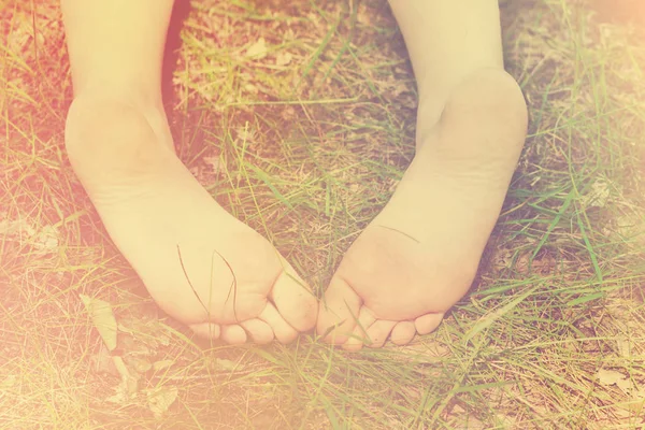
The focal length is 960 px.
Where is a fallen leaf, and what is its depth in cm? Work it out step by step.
Position in the image: (102, 319)
Edges: (88, 296), (115, 347)
Apparent size = sqrt((115 - 88)^2 + (347 - 296)^2) = 58 px
True size ≈ 3.5 cm
Depth = focal length * true size / apparent size = 960 * 3.5 / 58 = 57.9 cm
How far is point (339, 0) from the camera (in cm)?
67.9
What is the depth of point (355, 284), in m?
0.551
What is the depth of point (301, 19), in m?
0.676
